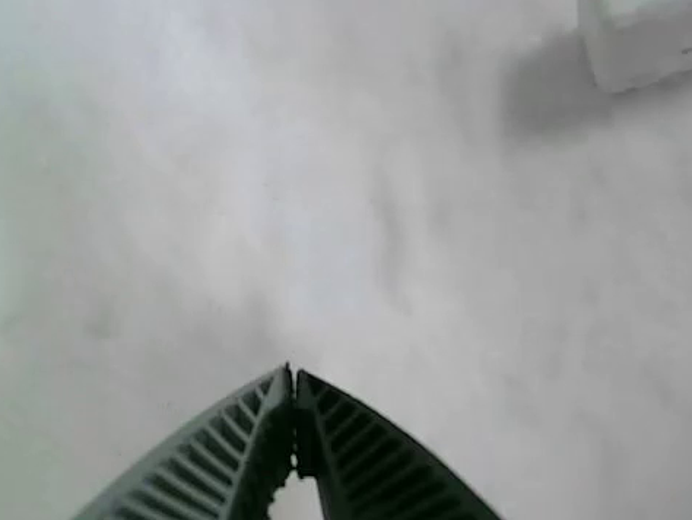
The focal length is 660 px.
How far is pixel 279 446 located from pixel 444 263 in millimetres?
60

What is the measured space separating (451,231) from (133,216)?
80 mm

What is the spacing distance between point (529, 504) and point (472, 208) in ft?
0.218

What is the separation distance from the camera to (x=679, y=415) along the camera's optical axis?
0.459ft

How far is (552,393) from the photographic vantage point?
0.476ft

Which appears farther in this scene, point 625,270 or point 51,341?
point 51,341

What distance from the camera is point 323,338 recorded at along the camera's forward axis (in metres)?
0.155

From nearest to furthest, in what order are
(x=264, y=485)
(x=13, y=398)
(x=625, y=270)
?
(x=264, y=485) → (x=625, y=270) → (x=13, y=398)

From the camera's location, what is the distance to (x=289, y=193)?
0.526 feet

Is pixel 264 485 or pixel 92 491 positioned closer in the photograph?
pixel 264 485

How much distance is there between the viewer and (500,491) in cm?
14.5

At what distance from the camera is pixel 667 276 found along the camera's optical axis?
0.469ft

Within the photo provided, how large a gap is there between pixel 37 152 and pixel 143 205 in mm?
34

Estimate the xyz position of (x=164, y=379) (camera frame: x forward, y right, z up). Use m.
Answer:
(0.161, -0.045, -0.029)

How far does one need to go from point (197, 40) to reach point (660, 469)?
14.7 cm

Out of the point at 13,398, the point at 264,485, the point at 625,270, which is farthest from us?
the point at 13,398

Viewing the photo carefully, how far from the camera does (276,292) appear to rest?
158mm

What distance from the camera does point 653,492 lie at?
0.457ft

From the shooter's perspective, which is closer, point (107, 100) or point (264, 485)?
point (264, 485)

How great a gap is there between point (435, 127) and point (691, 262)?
62 mm

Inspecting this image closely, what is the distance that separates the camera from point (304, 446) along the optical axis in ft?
0.384

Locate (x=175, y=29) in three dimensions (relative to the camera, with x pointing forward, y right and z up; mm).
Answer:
(170, -44, 59)

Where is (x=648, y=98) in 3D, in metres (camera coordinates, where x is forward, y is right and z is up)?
(0.147, 0.066, 0.035)
